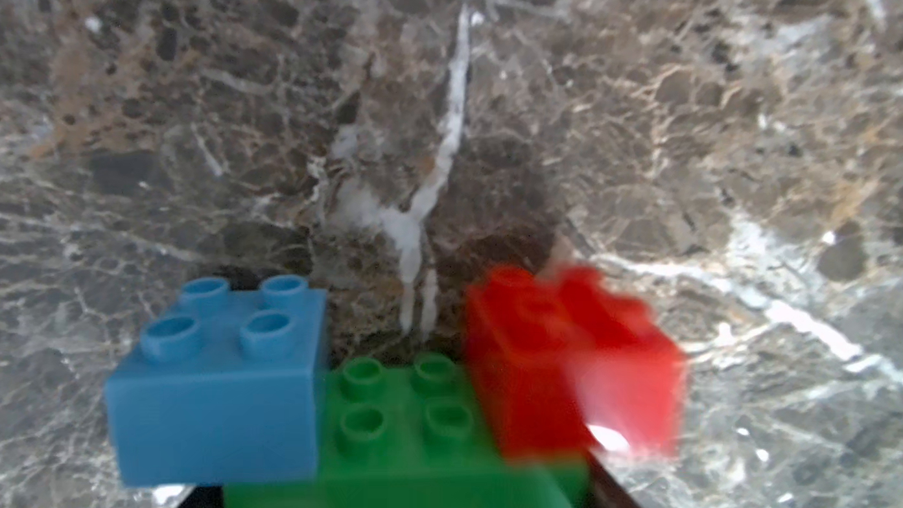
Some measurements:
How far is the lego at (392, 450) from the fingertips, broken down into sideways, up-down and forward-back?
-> Left 0.0 inches, up 0.7 inches and back 0.4 inches
